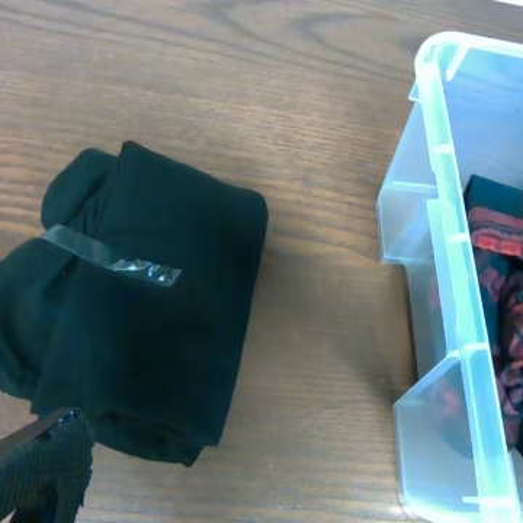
Project the fingertip-to-black cloth at (71, 334) vector onto the approach axis: how long is it (inches)? Round it. Just the number. Answer: 5
Exercise: find the lateral displacement from the fingertips to the black cloth at (71, 334). Report lengths in inches. Round it. Just the number. Use signs: + is left. Answer: 5
